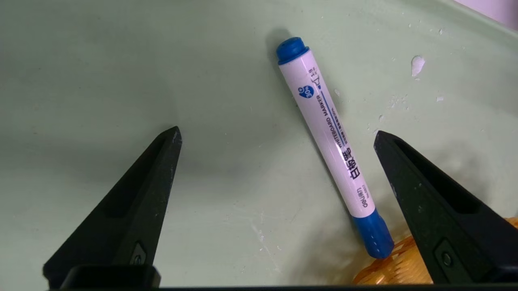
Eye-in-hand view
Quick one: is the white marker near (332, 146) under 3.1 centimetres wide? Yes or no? yes
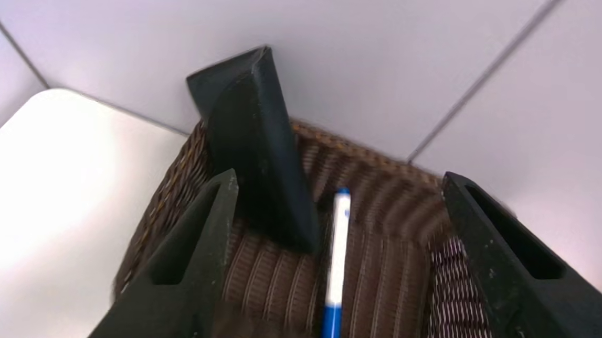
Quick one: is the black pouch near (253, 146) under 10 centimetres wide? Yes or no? yes
